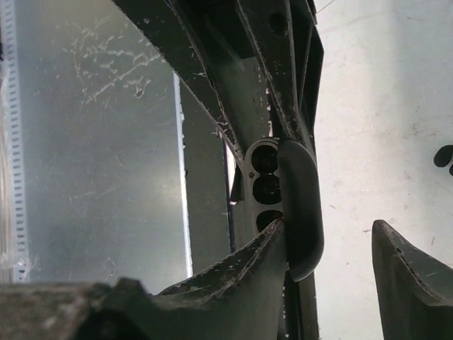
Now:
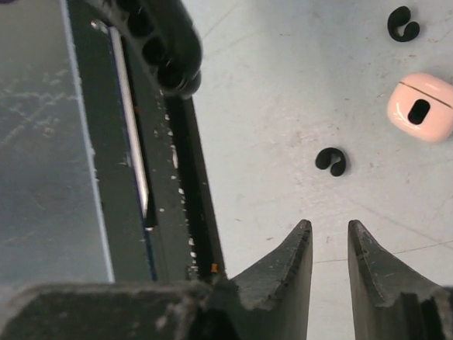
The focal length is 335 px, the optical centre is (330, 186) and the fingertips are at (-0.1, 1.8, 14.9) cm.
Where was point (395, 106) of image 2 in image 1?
out of view
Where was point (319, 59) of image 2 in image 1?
[450, 49]
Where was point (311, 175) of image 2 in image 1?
[423, 171]
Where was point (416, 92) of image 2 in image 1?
out of view
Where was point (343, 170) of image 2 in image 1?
out of view
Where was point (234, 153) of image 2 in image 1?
[338, 137]
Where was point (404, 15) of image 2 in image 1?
out of view
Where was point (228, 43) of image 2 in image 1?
[346, 20]
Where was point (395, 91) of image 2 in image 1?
out of view
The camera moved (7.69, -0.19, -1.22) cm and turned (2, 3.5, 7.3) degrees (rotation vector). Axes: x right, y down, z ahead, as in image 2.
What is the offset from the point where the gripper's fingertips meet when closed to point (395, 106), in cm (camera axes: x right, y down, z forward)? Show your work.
Match in image 1: out of view, so can't triangulate
Depth ~ 25.4 cm
Right of the camera = (x - centre x) * depth / focal length = (395 - 330) * 25.4 / 335 = 4.9 cm
Down from the camera = (y - centre y) * depth / focal length = (106 - 186) * 25.4 / 335 = -6.1 cm
Offset = (right, down, depth) - fingertips = (4.9, -6.1, 25.4) - (-0.1, 1.8, 14.9) = (5.0, -7.9, 10.5) cm
Between the fingers? no
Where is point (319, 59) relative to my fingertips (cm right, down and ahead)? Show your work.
Match in image 1: (450, 49)
Lens distortion: small
Without the rotation = (450, 49) rotated by (-2, -3.5, -7.3) degrees = (409, 52)
Disparity in x = 409 - 319 = 90 px
Pixels from centre = 409 - 330 = 79 px
Depth = (focal length * move right - pixels from centre * move ahead) / disparity = (335 * 7.69 - 79 * (-1.22)) / 90 = (2576.15 - (-96.38)) / 90 = 2672.53 / 90 = 29.7 cm
Right of the camera = (x - centre x) * depth / focal length = (319 - 330) * 29.7 / 335 = -1.0 cm
Down from the camera = (y - centre y) * depth / focal length = (59 - 186) * 29.7 / 335 = -11.3 cm
Offset = (right, down, depth) - fingertips = (-1.0, -11.3, 29.7) - (-0.1, 1.8, 14.9) = (-0.9, -13.1, 14.8) cm
Between the fingers? no
